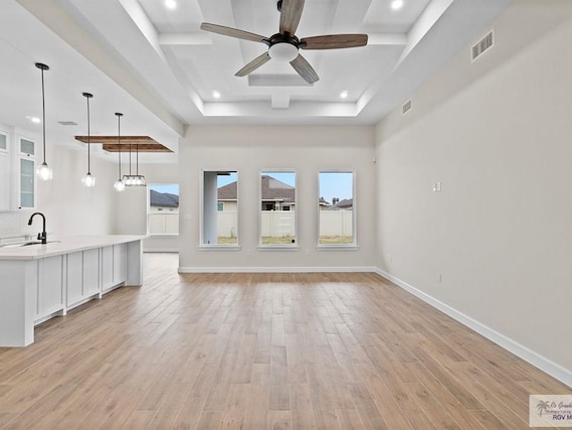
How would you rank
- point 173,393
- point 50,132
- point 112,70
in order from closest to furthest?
point 173,393 → point 112,70 → point 50,132

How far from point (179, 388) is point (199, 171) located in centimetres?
526

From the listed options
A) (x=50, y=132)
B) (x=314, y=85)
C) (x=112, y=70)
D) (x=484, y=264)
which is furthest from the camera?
(x=50, y=132)

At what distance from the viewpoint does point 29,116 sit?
5828 millimetres

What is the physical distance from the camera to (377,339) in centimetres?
326

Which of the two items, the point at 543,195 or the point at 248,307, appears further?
the point at 248,307

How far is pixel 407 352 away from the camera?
116 inches

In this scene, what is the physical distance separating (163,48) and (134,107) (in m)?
1.42

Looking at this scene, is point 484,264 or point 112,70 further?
point 112,70

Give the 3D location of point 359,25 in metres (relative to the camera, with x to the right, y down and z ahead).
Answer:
(0.84, -2.18, 3.79)

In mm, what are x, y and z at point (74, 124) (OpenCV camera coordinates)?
(-4185, -1793, 6461)

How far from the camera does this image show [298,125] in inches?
276

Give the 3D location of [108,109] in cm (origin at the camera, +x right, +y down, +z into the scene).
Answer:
(-291, -173, 534)

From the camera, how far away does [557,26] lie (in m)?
2.52

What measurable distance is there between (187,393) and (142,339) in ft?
4.01

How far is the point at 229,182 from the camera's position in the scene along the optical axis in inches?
288

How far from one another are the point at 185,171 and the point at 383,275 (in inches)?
182

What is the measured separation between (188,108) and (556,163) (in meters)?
5.30

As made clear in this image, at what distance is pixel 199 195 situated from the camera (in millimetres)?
6960

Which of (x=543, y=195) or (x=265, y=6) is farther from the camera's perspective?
(x=265, y=6)

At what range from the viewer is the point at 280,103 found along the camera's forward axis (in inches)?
237

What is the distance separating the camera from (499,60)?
3175 millimetres

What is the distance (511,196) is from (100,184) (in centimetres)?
1022
